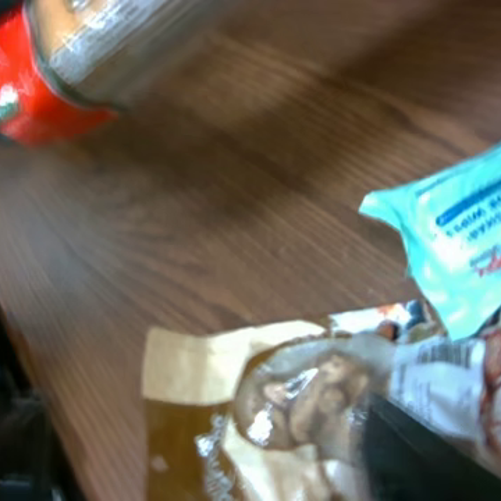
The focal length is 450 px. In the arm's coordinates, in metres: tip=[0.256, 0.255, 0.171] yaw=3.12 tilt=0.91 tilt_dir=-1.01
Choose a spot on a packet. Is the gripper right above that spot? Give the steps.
Packet: at (255, 390)
Going straight down, the gripper lands at: (403, 395)
Offset right in the image ~ -0.072 m
Offset up in the image ~ 0.002 m
Image right, in the arm's axes = (cos(yaw), sin(yaw)) = (cos(3.12), sin(3.12)) = (-1.000, 0.022)
Image up, in the arm's axes = (-sin(yaw), cos(yaw)) = (-0.022, -1.000)
Move = offset right * image right + offset up * image up = -0.072 * (-1.000, 0.022) + 0.002 * (-0.022, -1.000) = (0.072, -0.004) m
Target = tip + move = (0.256, 0.255) + (0.072, -0.004) = (0.328, 0.251) m
Length of the move = sqrt(0.072**2 + (-0.004)**2) = 0.072 m
Lined up (within 0.02 m)? 0.072 >= 0.02, so no
